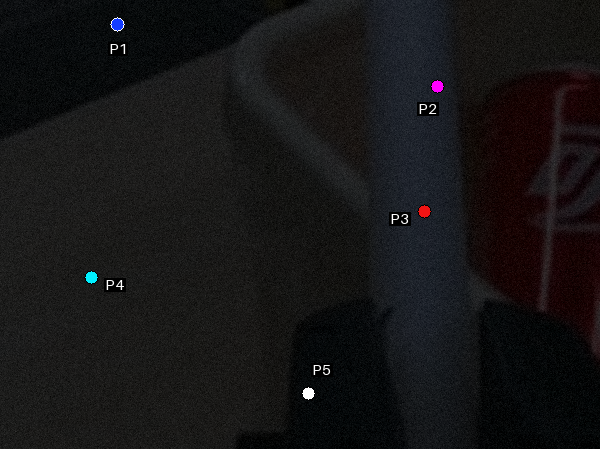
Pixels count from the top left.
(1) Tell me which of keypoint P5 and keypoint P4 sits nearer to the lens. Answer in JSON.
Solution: {"result": "keypoint P5"}
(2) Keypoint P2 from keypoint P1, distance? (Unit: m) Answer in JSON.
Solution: {"result_m": 1.638}
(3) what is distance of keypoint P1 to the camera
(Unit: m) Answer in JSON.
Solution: {"result_m": 1.698}
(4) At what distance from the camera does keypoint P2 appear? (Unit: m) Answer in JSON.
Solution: {"result_m": 0.125}
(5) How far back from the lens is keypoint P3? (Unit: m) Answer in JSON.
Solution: {"result_m": 0.111}
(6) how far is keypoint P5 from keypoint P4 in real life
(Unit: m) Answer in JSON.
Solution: {"result_m": 0.319}
